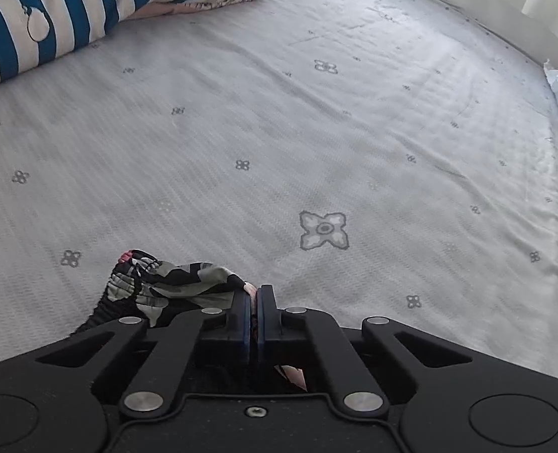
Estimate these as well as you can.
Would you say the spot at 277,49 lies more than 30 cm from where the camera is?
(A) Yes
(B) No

(A)

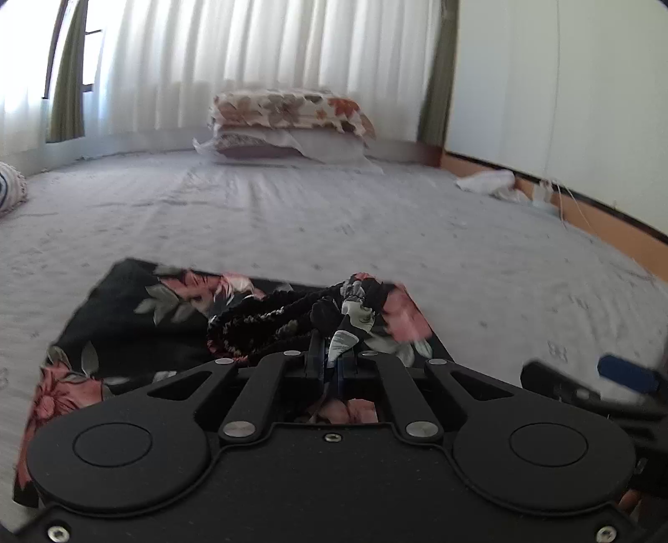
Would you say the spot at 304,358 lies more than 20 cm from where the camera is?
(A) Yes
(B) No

(B)

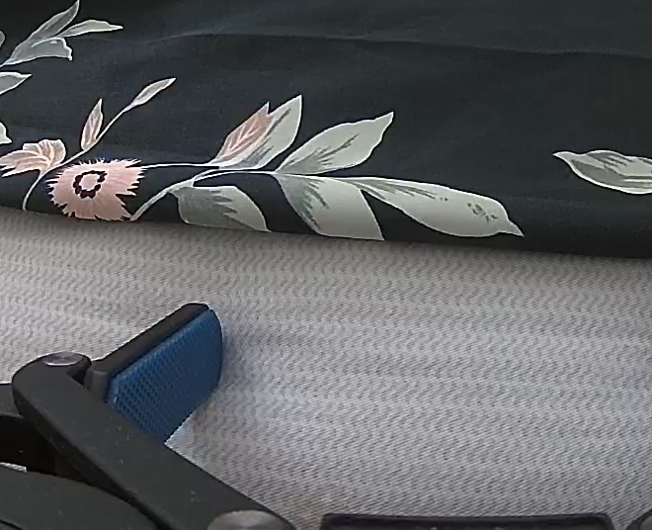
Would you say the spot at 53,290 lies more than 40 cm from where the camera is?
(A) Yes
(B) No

(B)

